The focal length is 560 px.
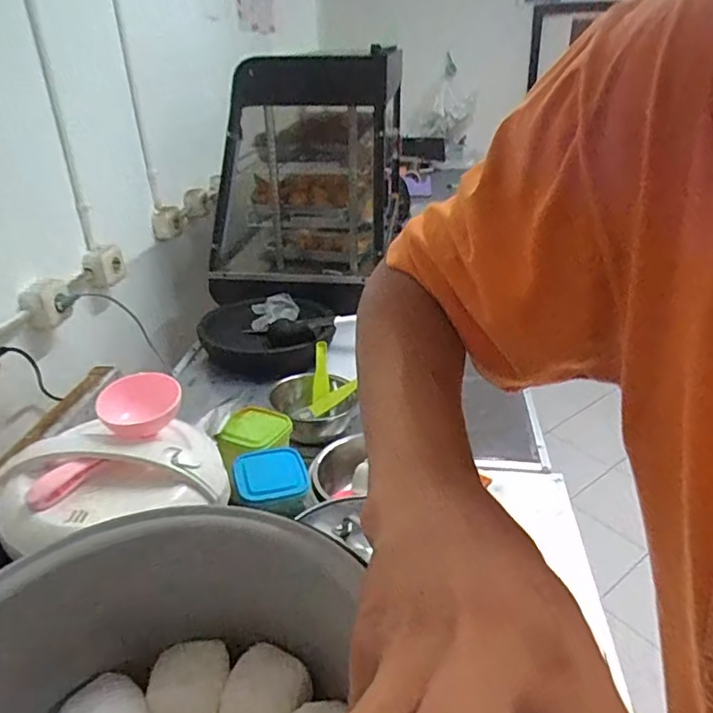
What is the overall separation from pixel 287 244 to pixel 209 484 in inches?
39.78

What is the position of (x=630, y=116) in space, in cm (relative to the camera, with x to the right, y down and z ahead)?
(11.7, -10.2, 24.1)

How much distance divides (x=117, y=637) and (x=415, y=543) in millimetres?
408

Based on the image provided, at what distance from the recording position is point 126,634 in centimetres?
51.0

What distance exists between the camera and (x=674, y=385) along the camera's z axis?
10.08 inches

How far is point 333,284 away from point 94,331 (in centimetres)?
61.2

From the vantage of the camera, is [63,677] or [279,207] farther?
[279,207]

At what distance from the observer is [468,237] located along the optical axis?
339 millimetres

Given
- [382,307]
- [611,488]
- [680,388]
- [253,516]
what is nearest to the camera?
[680,388]

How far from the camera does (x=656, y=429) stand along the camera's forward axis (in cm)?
27.3

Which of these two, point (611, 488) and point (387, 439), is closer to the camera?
point (387, 439)

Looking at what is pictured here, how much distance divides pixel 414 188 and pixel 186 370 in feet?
5.292

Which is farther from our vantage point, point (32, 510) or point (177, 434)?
point (177, 434)

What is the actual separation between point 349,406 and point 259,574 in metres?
0.547

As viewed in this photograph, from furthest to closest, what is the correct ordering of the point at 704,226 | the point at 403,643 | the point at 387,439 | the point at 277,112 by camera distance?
the point at 277,112, the point at 387,439, the point at 704,226, the point at 403,643

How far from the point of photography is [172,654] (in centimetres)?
52.1

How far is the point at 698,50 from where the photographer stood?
0.218 m

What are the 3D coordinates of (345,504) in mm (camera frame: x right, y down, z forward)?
(-15, 201, 766)

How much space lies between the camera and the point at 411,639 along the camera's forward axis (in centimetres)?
18.2

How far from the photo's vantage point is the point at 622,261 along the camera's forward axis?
0.271m

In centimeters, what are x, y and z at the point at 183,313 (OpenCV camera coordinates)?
(-51.4, -12.7, 167.6)

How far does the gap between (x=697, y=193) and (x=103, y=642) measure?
21.79 inches

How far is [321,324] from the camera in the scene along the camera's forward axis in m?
1.359
